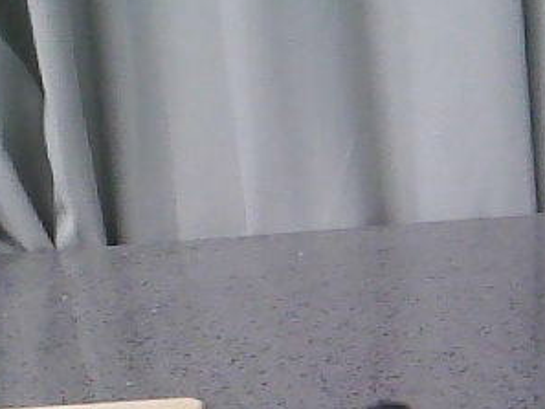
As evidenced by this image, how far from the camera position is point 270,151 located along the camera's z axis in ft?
2.331

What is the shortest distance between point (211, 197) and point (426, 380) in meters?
0.353

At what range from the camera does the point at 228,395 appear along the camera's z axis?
1.435 ft

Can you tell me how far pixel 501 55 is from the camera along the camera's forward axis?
66.8 cm

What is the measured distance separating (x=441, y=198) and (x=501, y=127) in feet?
0.245

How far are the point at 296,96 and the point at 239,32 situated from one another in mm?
64

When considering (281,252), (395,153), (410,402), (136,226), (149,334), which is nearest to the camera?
(410,402)

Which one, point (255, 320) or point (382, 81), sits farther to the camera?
point (382, 81)

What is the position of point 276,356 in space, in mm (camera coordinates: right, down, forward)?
(2, 81, 477)

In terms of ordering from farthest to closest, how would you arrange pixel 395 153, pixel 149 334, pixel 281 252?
pixel 395 153
pixel 281 252
pixel 149 334

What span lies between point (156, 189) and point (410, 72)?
231 millimetres

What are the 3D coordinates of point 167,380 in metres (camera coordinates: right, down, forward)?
(-0.053, 0.090, 0.463)

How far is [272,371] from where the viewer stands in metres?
0.458

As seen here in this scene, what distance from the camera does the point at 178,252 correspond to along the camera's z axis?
69.6 centimetres

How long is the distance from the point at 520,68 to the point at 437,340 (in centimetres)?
28.4

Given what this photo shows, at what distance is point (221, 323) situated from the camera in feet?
1.758

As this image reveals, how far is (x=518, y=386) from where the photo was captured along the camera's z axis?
1.341ft

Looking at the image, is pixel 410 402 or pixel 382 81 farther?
pixel 382 81

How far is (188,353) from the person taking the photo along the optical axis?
0.496m

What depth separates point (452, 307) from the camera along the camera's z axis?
0.521m

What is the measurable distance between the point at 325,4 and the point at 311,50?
1.41 inches

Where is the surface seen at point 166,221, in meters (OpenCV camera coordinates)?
(-0.088, 0.014, 0.763)
